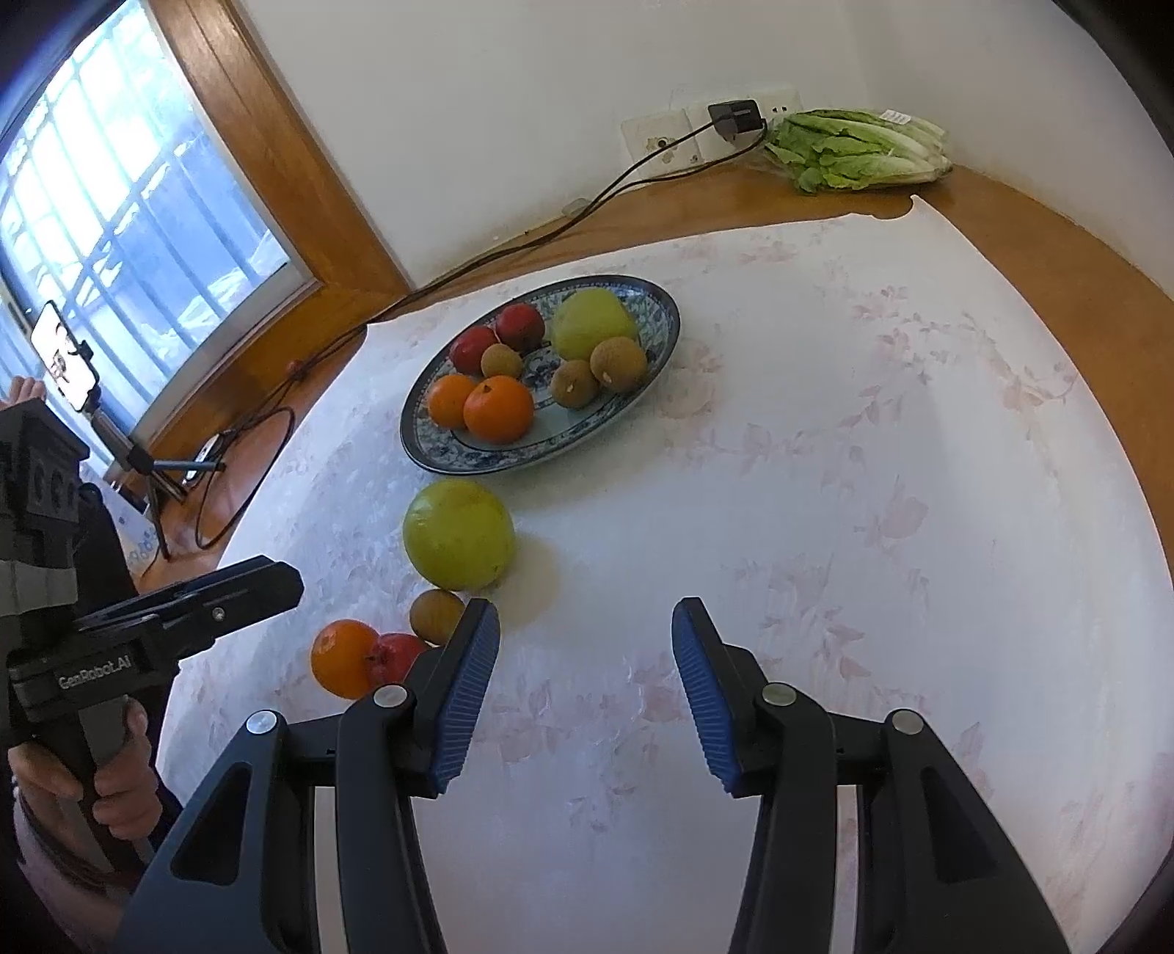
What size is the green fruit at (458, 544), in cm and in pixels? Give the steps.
Real span ≈ 4.3 cm
Edge pixels: (458, 478), (458, 590)
Span in pixels = 590 − 478 = 112 px
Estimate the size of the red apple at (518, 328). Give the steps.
Real span ≈ 2.9 cm
Edge pixels: (499, 338), (541, 317)
Span in pixels = √((541 − 499)² + (338 − 317)²) = 47 px
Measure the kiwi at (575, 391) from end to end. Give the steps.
Real span ≈ 2.4 cm
Edge pixels: (563, 363), (582, 407)
Span in pixels = √((582 − 563)² + (407 − 363)²) = 48 px
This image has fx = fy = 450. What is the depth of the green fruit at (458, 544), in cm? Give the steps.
Distance = focal length × real span / span in pixels = 450 × 4.3 / 112 = 17.3 cm
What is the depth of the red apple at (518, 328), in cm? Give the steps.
Distance = focal length × real span / span in pixels = 450 × 2.9 / 47 = 27.8 cm
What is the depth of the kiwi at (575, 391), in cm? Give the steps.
Distance = focal length × real span / span in pixels = 450 × 2.4 / 48 = 22.5 cm
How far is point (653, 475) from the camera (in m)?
0.19
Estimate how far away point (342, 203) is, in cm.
40.6
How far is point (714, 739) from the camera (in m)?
0.08
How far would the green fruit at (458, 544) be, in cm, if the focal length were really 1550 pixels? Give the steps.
Distance = focal length × real span / span in pixels = 1550 × 4.3 / 112 = 59.5 cm
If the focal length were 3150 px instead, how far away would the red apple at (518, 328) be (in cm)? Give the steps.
Distance = focal length × real span / span in pixels = 3150 × 2.9 / 47 = 194.4 cm
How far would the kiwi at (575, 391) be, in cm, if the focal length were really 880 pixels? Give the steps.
Distance = focal length × real span / span in pixels = 880 × 2.4 / 48 = 44.0 cm
